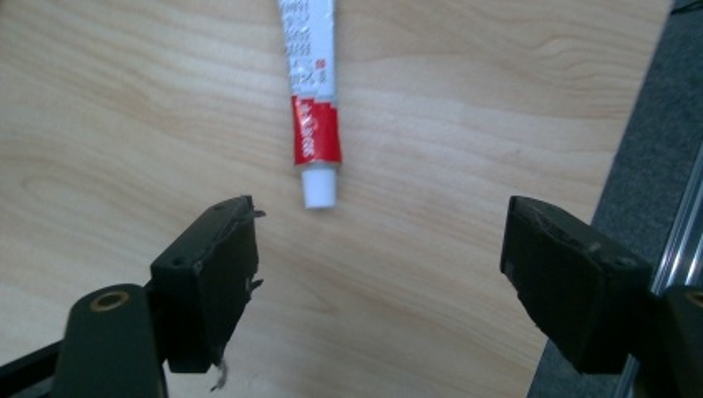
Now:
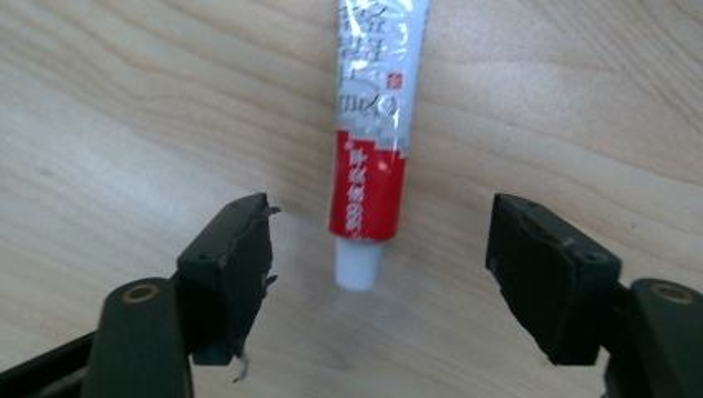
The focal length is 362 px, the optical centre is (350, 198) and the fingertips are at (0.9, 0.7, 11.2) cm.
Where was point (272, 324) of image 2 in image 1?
[264, 273]
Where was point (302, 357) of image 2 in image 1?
[292, 304]
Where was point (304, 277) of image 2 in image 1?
[286, 227]
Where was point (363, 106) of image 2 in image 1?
[304, 79]
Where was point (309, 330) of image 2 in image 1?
[295, 276]
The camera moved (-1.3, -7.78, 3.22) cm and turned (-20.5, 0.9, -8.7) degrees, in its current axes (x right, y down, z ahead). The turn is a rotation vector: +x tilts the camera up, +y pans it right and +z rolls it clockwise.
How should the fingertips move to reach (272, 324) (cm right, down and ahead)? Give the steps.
Match in image 1: (264, 273)
Lens distortion: small
Corrected for the turn = (264, 273) rotated by (20.5, -0.9, 8.7) degrees = (258, 128)
Disparity in y = 128 − 324 = -196 px
Pixels from centre = 128 − 198 = -70 px
Depth = (focal length × move down − pixels from centre × move ahead) ÷ disparity = (362 × (-7.78) − (-70) × 3.22) ÷ (-196) = (-2816.36 − (-225.4)) ÷ (-196) = -2590.96 ÷ (-196) = 13.2 cm
Right of the camera = (x − centre x) × depth ÷ focal length = (272 − 350) × 13.2 ÷ 362 = -2.8 cm
Down from the camera = (y − centre y) × depth ÷ focal length = (324 − 198) × 13.2 ÷ 362 = 4.6 cm
From the fingertips = (right, down, depth) − fingertips = (-2.8, 4.6, 13.2) − (0.9, 0.7, 11.2) = (-3.7, 3.9, 2.0) cm
If I closed now, would that point be between the fingertips? no
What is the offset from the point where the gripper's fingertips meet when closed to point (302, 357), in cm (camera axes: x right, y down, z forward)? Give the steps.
Match in image 1: (292, 304)
Lens distortion: small
Corrected for the turn = (292, 304) rotated by (20.5, -0.9, 8.7) degrees = (283, 162)
Disparity in y = 162 − 357 = -195 px
Pixels from centre = 162 − 198 = -36 px
Depth = (focal length × move down − pixels from centre × move ahead) ÷ disparity = (362 × (-7.78) − (-36) × 3.22) ÷ (-195) = (-2816.36 − (-115.92)) ÷ (-195) = -2700.44 ÷ (-195) = 13.8 cm
Right of the camera = (x − centre x) × depth ÷ focal length = (302 − 350) × 13.8 ÷ 362 = -1.8 cm
Down from the camera = (y − centre y) × depth ÷ focal length = (357 − 198) × 13.8 ÷ 362 = 6.1 cm
From the fingertips = (right, down, depth) − fingertips = (-1.8, 6.1, 13.8) − (0.9, 0.7, 11.2) = (-2.7, 5.4, 2.6) cm
If I closed now, would that point be between the fingertips? no
